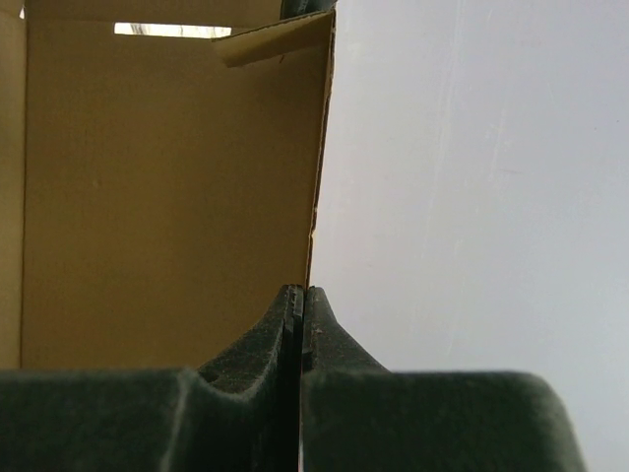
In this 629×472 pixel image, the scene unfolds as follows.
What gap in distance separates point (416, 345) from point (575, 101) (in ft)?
1.164

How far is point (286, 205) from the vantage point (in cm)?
16.9

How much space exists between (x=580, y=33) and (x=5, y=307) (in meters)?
0.572

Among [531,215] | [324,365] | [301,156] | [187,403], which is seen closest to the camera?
[187,403]

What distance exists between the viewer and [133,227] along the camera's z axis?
18.7cm

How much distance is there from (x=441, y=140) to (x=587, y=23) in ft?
0.639

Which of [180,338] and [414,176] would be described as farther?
[414,176]

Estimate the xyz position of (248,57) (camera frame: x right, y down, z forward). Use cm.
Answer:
(-2.6, -6.9, 16.6)

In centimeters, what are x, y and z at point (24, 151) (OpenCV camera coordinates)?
(-12.6, -3.7, 18.6)

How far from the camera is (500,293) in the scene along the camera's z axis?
0.537 m

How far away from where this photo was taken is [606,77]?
0.471m

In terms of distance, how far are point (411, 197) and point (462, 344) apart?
206 mm

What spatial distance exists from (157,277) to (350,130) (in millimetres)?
400

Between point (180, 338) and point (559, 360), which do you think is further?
point (559, 360)

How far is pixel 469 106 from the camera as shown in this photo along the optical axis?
0.506 m

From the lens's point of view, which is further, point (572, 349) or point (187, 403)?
point (572, 349)

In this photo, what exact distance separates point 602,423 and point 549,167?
1.172 feet

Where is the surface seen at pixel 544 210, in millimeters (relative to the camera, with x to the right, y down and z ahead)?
(277, -31, 508)

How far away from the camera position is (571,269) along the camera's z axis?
51.6cm

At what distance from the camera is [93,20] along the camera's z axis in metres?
0.176

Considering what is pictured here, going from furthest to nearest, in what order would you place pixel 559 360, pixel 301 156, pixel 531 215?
pixel 559 360
pixel 531 215
pixel 301 156

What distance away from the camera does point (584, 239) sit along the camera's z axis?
1.663 feet

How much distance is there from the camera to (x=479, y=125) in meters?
0.508
